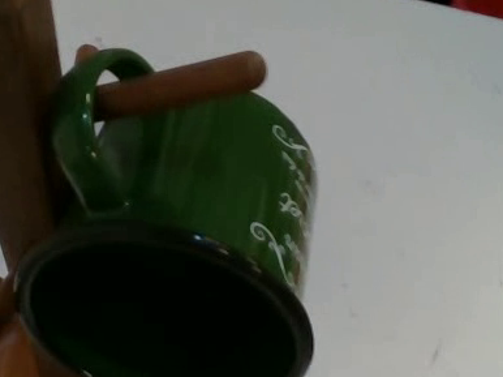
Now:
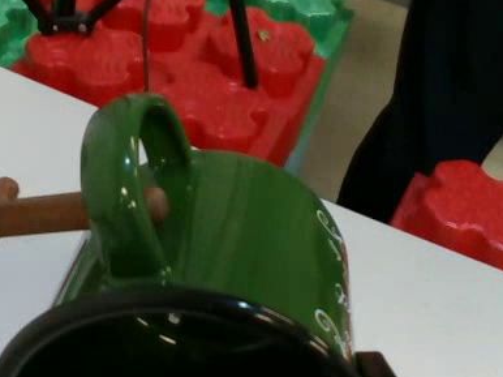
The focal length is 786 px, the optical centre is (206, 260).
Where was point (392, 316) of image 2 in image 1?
[464, 105]
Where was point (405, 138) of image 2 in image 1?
out of view
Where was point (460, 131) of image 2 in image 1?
out of view
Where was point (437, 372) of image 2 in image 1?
out of view
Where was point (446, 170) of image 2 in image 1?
out of view
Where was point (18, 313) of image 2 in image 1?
hidden
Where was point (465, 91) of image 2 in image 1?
out of view
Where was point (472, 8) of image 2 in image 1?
out of view
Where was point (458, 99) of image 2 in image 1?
out of view
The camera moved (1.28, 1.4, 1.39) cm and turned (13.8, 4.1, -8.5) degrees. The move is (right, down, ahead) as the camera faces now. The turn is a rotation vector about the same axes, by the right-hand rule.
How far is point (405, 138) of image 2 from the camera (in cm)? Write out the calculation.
In image 1: out of view, so can't triangulate
Depth ~ 93.5 cm
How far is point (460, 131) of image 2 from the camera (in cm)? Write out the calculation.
In image 1: out of view, so can't triangulate
Depth ~ 90.8 cm
